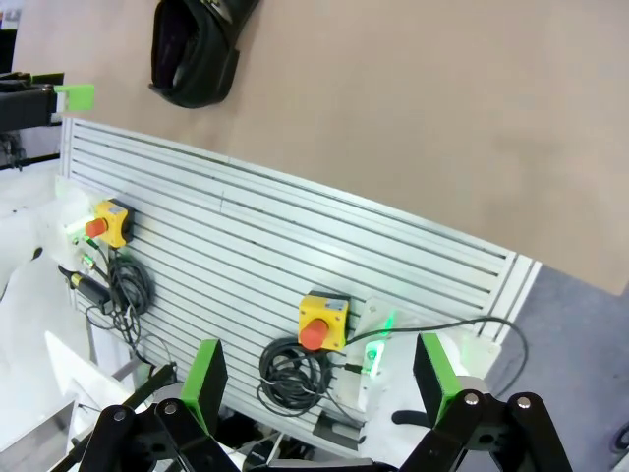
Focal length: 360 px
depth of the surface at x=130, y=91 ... 44.8 cm
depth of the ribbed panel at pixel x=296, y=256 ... 59.9 cm
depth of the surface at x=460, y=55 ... 30.6 cm
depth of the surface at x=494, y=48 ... 29.2 cm
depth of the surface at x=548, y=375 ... 125.2 cm
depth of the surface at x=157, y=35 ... 31.7 cm
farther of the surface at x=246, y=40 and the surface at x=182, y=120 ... the surface at x=182, y=120
